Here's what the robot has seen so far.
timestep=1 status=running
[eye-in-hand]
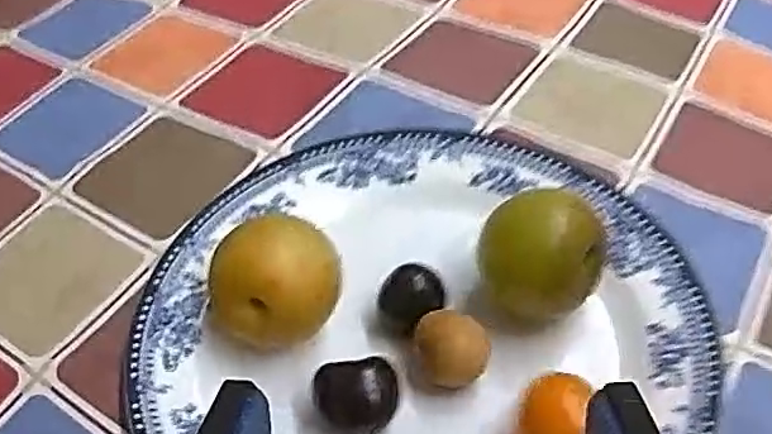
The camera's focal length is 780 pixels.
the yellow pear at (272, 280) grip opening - 5 cm
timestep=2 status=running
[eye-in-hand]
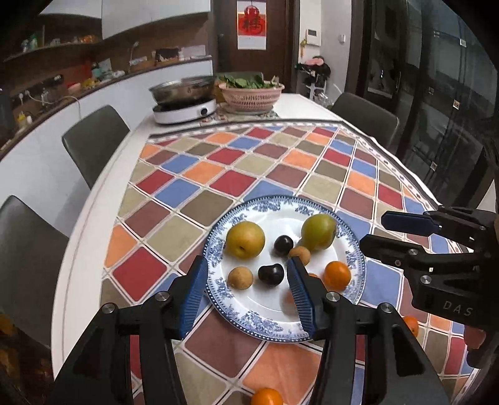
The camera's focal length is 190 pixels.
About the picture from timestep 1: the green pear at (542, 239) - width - 5 cm
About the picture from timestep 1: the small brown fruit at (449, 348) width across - 3 cm
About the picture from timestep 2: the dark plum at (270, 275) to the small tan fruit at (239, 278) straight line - 3 cm
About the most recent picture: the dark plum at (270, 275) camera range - 20 cm
